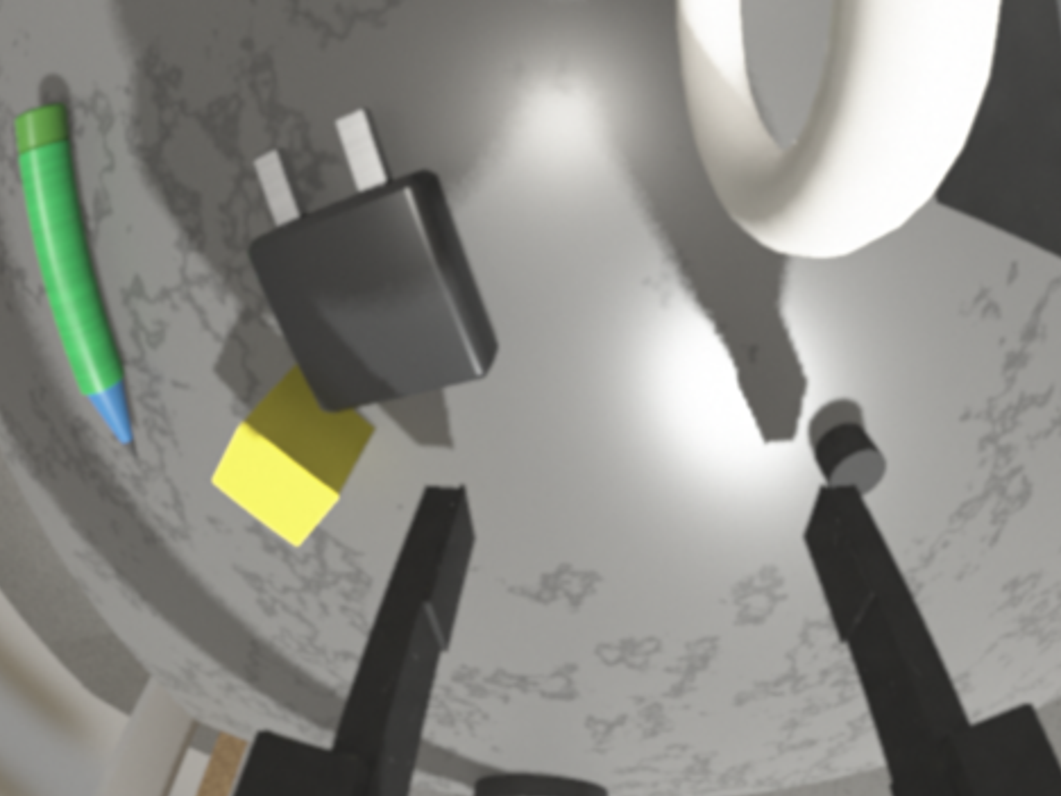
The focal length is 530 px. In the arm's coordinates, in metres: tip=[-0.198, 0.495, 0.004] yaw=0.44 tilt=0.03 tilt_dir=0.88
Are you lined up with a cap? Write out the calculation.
Cap: at (849, 456)
Going straight down, the gripper lands at: (638, 460)
Gap right in the image ≈ 0.052 m
Gap up in the image ≈ 0.009 m
Image right, in the arm's axes = (cos(yaw), sin(yaw)) = (cos(0.44), sin(0.44)) = (0.905, 0.426)
Image up, in the arm's axes = (-sin(yaw), cos(yaw)) = (-0.426, 0.905)
Move = gap right · image right + gap up · image up = 0.052 · (0.905, 0.426) + 0.009 · (-0.426, 0.905) = (0.043, 0.030) m
Goal = tip + move = (-0.198, 0.495) + (0.043, 0.030) = (-0.155, 0.525) m
Distance to move = √(0.043² + 0.030²) = 0.052 m
Lined up (within 0.02 m)? 0.052 ≥ 0.02, so no
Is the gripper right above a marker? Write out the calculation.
Marker: at (71, 264)
Going straight down, the gripper lands at: (638, 460)
Gap right in the image ≈ -0.159 m
Gap up in the image ≈ 0.062 m
Image right, in the arm's axes = (cos(yaw), sin(yaw)) = (cos(0.44), sin(0.44)) = (0.905, 0.426)
Image up, in the arm's axes = (-sin(yaw), cos(yaw)) = (-0.426, 0.905)
Move = gap right · image right + gap up · image up = -0.159 · (0.905, 0.426) + 0.062 · (-0.426, 0.905) = (-0.170, -0.012) m
Goal = tip + move = (-0.198, 0.495) + (-0.170, -0.012) = (-0.368, 0.483) m
Distance to move = √((-0.170)² + (-0.012)²) = 0.170 m
Lined up (within 0.02 m)? 0.170 ≥ 0.02, so no
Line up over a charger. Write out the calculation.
Charger: at (370, 282)
Going straight down, the gripper lands at: (638, 460)
Gap right in the image ≈ -0.055 m
Gap up in the image ≈ 0.054 m
Image right, in the arm's axes = (cos(yaw), sin(yaw)) = (cos(0.44), sin(0.44)) = (0.905, 0.426)
Image up, in the arm's axes = (-sin(yaw), cos(yaw)) = (-0.426, 0.905)
Move = gap right · image right + gap up · image up = -0.055 · (0.905, 0.426) + 0.054 · (-0.426, 0.905) = (-0.073, 0.025) m
Goal = tip + move = (-0.198, 0.495) + (-0.073, 0.025) = (-0.271, 0.520) m
Distance to move = √((-0.073)² + 0.025²) = 0.077 m
Lined up already (within 0.02 m)? 0.077 ≥ 0.02, so no
